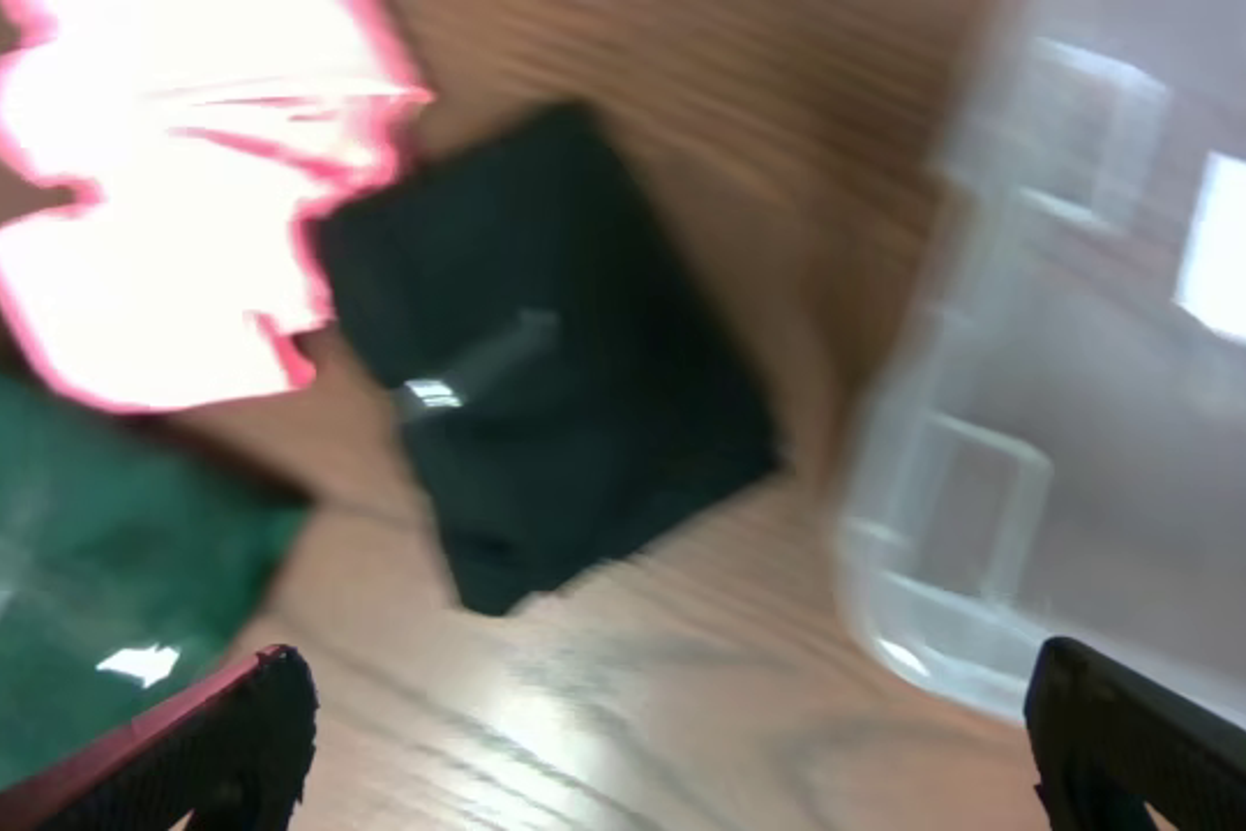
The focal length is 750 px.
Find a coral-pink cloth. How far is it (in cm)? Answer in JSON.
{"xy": [204, 111], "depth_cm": 28.3}
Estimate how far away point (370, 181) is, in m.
0.298
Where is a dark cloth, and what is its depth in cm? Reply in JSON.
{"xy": [589, 423], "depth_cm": 27.3}
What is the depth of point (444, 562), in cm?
28.7
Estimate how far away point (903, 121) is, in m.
0.328
